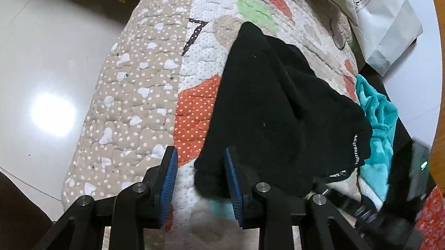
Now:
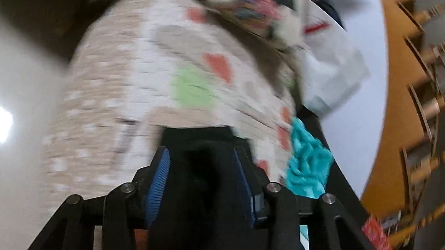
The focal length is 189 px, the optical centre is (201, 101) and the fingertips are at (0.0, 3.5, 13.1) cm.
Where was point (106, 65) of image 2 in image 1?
out of view
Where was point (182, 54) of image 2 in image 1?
out of view
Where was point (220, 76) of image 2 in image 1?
[280, 12]
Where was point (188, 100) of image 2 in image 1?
[253, 18]
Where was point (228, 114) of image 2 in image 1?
[293, 42]
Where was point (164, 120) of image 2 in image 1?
[231, 24]
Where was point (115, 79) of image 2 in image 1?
out of view
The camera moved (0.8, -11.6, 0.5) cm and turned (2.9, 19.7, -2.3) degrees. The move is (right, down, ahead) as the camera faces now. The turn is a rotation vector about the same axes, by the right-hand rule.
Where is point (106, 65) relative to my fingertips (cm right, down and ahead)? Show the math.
Same point in image 1: out of view, so can't triangulate
Depth by eye ~ 23.0 cm
Right of the camera ~ -12.9 cm
Down from the camera ~ -4.8 cm
From the fingertips = (right, down, depth) - fingertips = (-12.9, -4.8, 23.0) - (0.0, 3.5, 13.1) = (-12.9, -8.3, 9.9) cm
Between the fingers? no
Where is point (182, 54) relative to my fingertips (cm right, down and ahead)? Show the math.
Same point in image 1: out of view, so can't triangulate
Depth by eye ~ 31.5 cm
Right of the camera ~ -3.3 cm
Down from the camera ~ -8.0 cm
From the fingertips = (right, down, depth) - fingertips = (-3.3, -8.0, 31.5) - (0.0, 3.5, 13.1) = (-3.3, -11.5, 18.4) cm
Between the fingers? no
